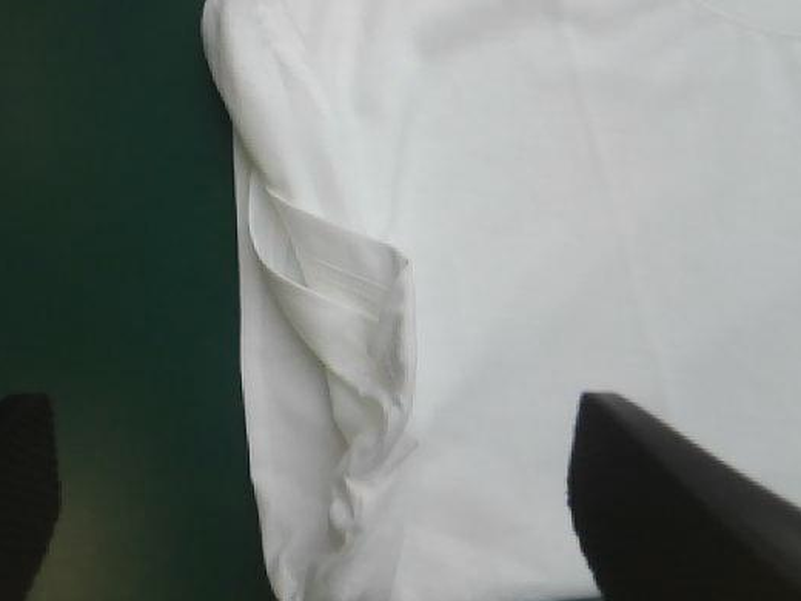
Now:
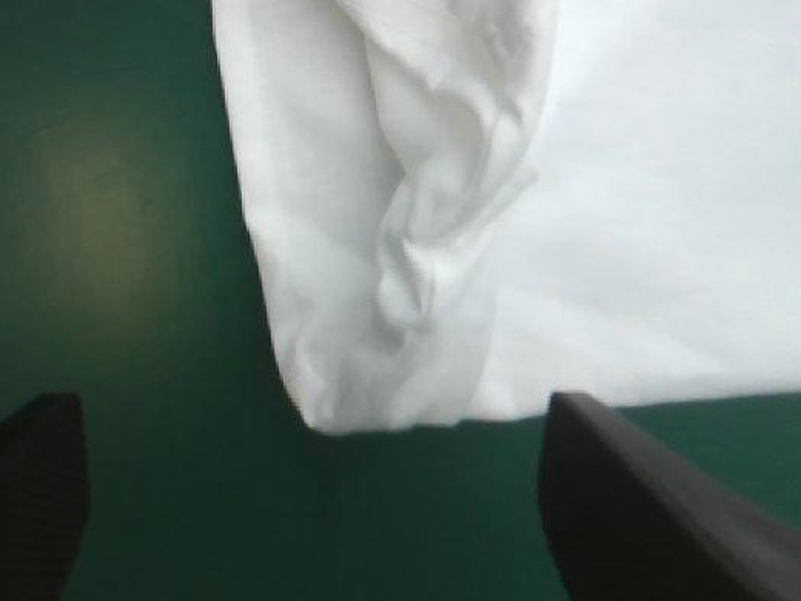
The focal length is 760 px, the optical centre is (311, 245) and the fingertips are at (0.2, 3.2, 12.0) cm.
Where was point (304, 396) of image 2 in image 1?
[284, 593]
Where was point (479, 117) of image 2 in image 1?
[382, 407]
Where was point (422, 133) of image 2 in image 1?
[356, 419]
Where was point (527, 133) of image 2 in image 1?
[405, 415]
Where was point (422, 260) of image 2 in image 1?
[355, 488]
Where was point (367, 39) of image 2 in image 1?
[327, 369]
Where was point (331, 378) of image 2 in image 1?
[301, 580]
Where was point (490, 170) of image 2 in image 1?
[388, 434]
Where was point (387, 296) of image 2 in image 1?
[335, 512]
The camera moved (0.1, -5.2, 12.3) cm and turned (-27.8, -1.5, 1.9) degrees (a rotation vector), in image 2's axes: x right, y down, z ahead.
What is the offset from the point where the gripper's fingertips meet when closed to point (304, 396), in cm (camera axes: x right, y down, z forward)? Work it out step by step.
Same point in image 1: (284, 593)
Lens distortion: small
Without the rotation = (284, 593) rotated by (27.8, 1.5, -1.9) degrees = (310, 203)
Shift in y = 203 - 396 = -193 px
Pixels from centre = 203 - 245 = -42 px
Depth = (focal length * move down - pixels from centre * move ahead) / shift = (760 * (-5.2) - (-42) * 12.3) / (-193) = (-3952 - (-516.6)) / (-193) = -3435.4 / (-193) = 17.8 cm
Right of the camera = (x - centre x) * depth / focal length = (304 - 311) * 17.8 / 760 = -0.2 cm
Down from the camera = (y - centre y) * depth / focal length = (396 - 245) * 17.8 / 760 = 3.5 cm
From the fingertips = (right, down, depth) - fingertips = (-0.2, 3.5, 17.8) - (0.2, 3.2, 12.0) = (-0.4, 0.3, 5.8) cm
Would the fingertips close on that exact spot? no
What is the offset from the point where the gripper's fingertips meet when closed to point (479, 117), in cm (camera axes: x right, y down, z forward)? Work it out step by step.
Same point in image 1: (382, 407)
Lens distortion: small
Without the rotation = (382, 407) rotated by (27.8, 1.5, -1.9) degrees = (403, 27)
Shift in y = 27 - 117 = -90 px
Pixels from centre = 27 - 245 = -218 px
Depth = (focal length * move down - pixels from centre * move ahead) / shift = (760 * (-5.2) - (-218) * 12.3) / (-90) = (-3952 - (-2681.4)) / (-90) = -1270.6 / (-90) = 14.1 cm
Right of the camera = (x - centre x) * depth / focal length = (479 - 311) * 14.1 / 760 = 3.1 cm
Down from the camera = (y - centre y) * depth / focal length = (117 - 245) * 14.1 / 760 = -2.4 cm
From the fingertips = (right, down, depth) - fingertips = (3.1, -2.4, 14.1) - (0.2, 3.2, 12.0) = (2.9, -5.6, 2.1) cm
Would the fingertips close on that exact spot? no
